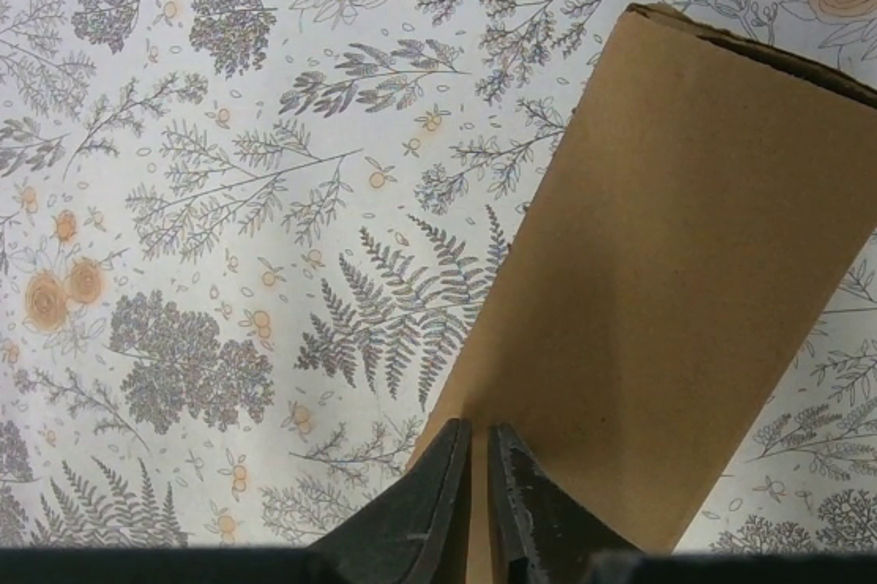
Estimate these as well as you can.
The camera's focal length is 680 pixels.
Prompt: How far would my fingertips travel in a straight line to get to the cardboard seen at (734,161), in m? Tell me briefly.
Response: The gap from the gripper tips to the cardboard seen at (734,161) is around 0.076 metres.

